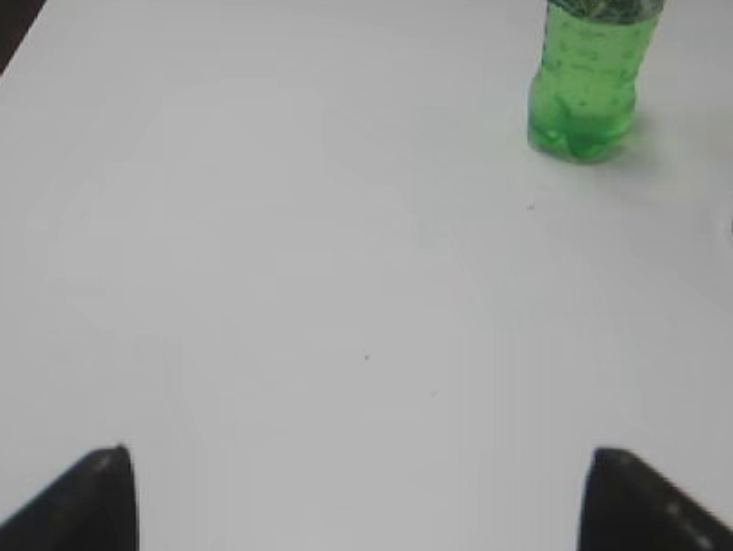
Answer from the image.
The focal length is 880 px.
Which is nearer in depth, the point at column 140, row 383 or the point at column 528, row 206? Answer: the point at column 140, row 383
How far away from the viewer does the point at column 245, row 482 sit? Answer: 34.6 cm
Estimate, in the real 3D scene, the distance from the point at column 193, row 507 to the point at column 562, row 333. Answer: 17.6 cm
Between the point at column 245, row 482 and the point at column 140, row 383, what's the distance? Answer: 6.8 cm
